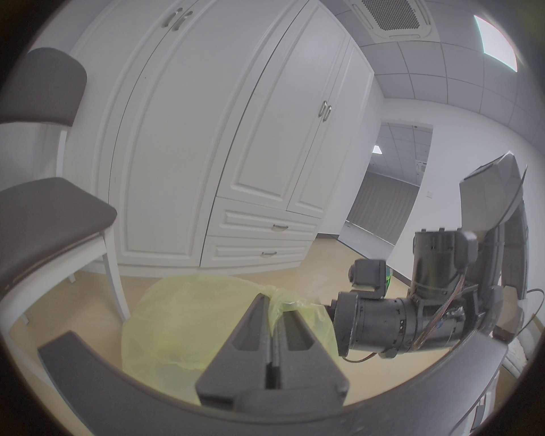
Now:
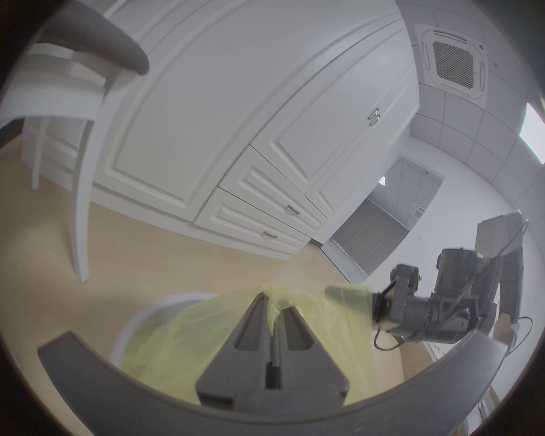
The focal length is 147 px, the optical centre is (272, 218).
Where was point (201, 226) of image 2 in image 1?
[206, 267]
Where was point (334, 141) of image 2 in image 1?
[291, 154]
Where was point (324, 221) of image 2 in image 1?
[318, 221]
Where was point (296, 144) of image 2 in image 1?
[255, 175]
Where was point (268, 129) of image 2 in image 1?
[225, 176]
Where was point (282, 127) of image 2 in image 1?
[236, 169]
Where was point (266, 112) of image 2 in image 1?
[216, 166]
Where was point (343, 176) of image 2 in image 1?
[318, 177]
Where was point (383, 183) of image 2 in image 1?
[379, 152]
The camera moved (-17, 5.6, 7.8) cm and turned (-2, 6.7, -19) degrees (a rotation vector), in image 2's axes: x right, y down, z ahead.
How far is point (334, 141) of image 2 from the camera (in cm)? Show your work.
Same point in image 1: (291, 154)
Lens distortion: too large to triangulate
Depth by eye ≈ 60.8 cm
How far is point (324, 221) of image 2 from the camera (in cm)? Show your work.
Same point in image 1: (318, 221)
Lens distortion: small
Corrected for the turn = (318, 221) rotated by (2, -6.7, 19) degrees = (297, 228)
Shift in x = 297 - 324 = -27 px
Pixels from centre = 297 - 272 = 25 px
Depth = (focal length × move right - pixels from centre × move ahead) / shift = (147 × (-17) - 25 × 7.8) / (-27) = (-2499 - 195) / (-27) = -2694 / (-27) = 99.8 cm
